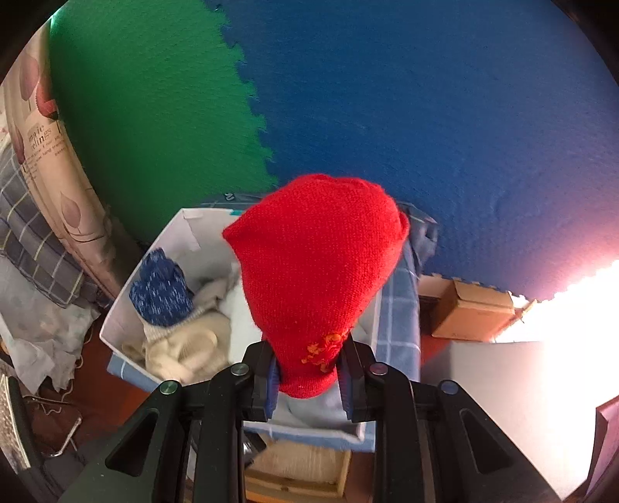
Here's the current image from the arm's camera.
[request] What is the depth value of the spot at (311, 116)? Measure in mm. Tell me briefly.
[reply] 350 mm from the camera.
[request] What's the range from the camera to the spot at (440, 95)? Measure in mm. Tell me briefly.
[reply] 245 mm from the camera.
[request] I want to know how far the spot at (221, 171) is from the camera. Measure in mm. Tell me briefly.
[reply] Roughly 512 mm from the viewpoint.
[request] quick check: the spot at (337, 441) or the spot at (363, 74) closer to cam? Tell me briefly.
[reply] The spot at (337, 441) is in front.
